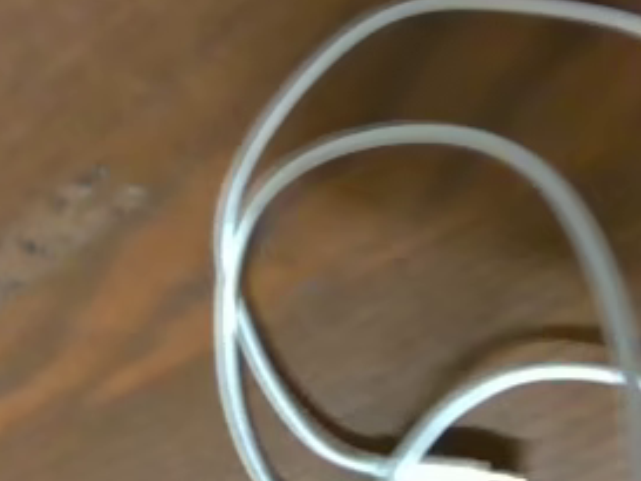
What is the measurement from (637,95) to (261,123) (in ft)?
0.25

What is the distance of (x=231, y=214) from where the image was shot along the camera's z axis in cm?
18.0

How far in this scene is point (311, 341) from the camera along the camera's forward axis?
0.572ft

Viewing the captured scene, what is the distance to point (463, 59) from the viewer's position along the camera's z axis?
0.539 ft

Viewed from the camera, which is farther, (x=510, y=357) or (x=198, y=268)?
(x=198, y=268)

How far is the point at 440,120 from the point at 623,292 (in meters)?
0.05

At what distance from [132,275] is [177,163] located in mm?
31

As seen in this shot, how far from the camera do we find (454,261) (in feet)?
0.54

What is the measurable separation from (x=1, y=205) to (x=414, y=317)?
0.12 metres

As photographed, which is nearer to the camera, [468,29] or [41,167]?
[468,29]

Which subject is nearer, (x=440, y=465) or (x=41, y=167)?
(x=440, y=465)

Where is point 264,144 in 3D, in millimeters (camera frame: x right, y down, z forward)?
(-13, -22, 178)

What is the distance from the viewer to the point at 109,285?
0.625ft

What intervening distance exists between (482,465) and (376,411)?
25mm

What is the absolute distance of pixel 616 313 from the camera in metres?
0.15

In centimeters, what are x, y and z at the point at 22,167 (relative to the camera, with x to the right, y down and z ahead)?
(-8.0, -2.0, 19.9)

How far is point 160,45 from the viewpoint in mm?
187

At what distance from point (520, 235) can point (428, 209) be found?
1.9 cm

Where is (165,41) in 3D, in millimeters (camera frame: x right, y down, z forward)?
(-38, -48, 186)

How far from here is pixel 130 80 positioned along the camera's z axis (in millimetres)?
189

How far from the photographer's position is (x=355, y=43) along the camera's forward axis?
0.562ft
